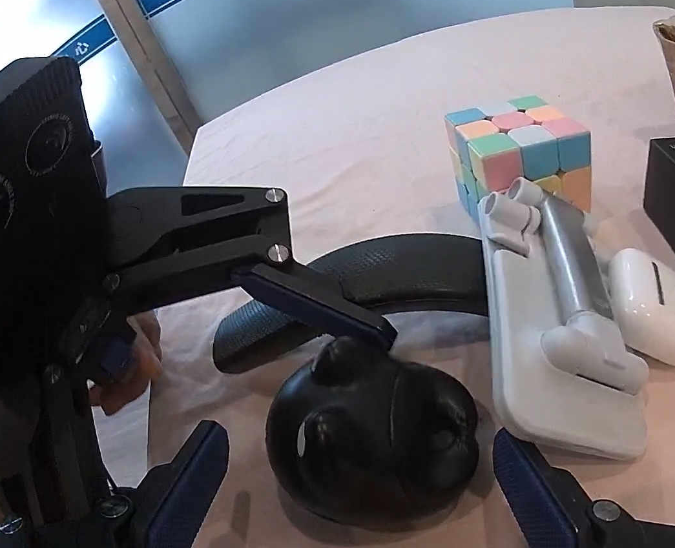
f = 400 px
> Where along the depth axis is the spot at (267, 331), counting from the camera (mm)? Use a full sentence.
Looking through the camera, the spot at (267, 331) is about 184 mm away.
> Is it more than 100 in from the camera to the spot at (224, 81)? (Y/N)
N
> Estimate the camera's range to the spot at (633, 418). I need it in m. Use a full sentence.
From the viewpoint of this photo, the spot at (633, 418) is 0.101 m away.
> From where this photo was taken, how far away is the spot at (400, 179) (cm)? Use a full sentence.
The distance from the camera to the spot at (400, 179) is 29.2 cm.
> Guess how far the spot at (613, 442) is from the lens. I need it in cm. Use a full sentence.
The distance from the camera to the spot at (613, 442) is 9.4 cm.
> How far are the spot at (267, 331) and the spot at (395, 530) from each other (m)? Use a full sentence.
The direct distance between the spot at (267, 331) and the spot at (395, 530) works out to 0.105 m.
